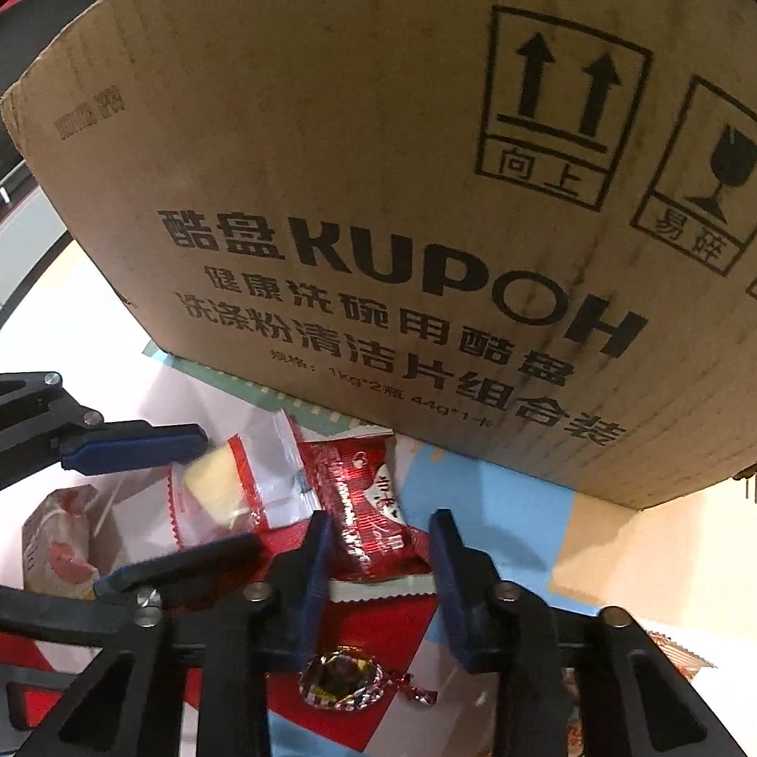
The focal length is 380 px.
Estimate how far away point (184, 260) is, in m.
0.083
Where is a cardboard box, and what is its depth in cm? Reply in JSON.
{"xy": [559, 243], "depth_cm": 4.5}
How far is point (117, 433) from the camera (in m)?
0.108
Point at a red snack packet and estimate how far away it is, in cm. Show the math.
Position in the image: (346, 471)
Edge pixels: (344, 439), (383, 579)
Size in pixels = √((383 − 344)² + (579 − 439)²) = 145 px
Actual size ≈ 4.9 cm
Depth = focal length × actual size ÷ size in pixels = 380 × 4.9 ÷ 145 = 12.8 cm
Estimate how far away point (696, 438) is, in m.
0.066
